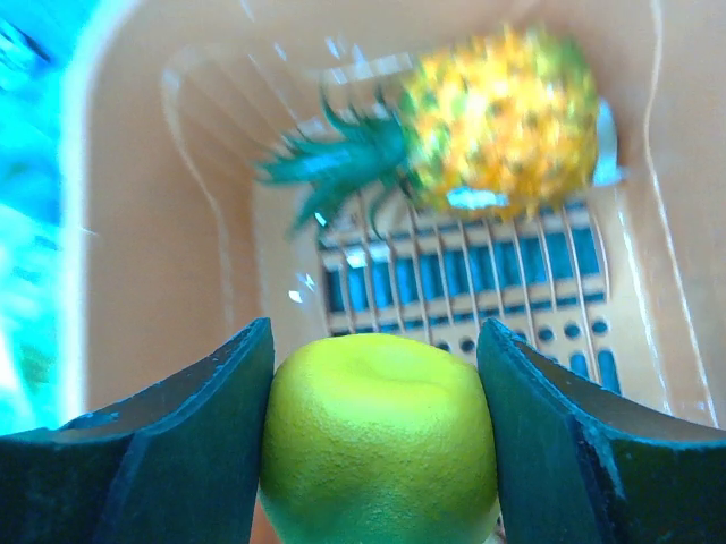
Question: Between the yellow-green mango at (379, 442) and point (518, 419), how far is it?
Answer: 1.3 inches.

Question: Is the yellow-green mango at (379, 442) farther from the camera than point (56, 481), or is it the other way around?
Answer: The yellow-green mango at (379, 442).

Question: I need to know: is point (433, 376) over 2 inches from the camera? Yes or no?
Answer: Yes.

